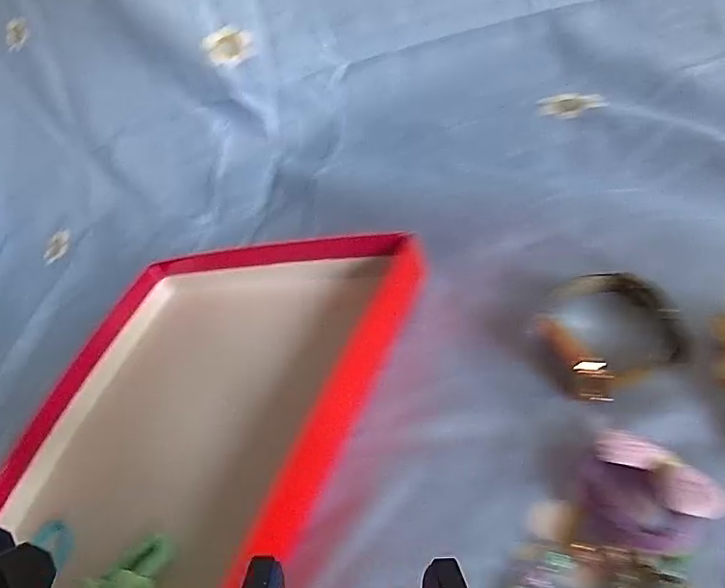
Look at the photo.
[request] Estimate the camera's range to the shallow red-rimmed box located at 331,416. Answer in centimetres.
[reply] 24.0 centimetres
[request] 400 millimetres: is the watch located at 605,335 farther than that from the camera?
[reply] no
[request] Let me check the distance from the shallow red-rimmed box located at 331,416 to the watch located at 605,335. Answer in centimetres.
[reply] 12.1 centimetres
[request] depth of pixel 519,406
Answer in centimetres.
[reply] 22.9 centimetres
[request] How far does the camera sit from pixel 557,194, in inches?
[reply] 12.3 inches
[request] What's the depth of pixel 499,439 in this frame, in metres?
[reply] 0.220 metres
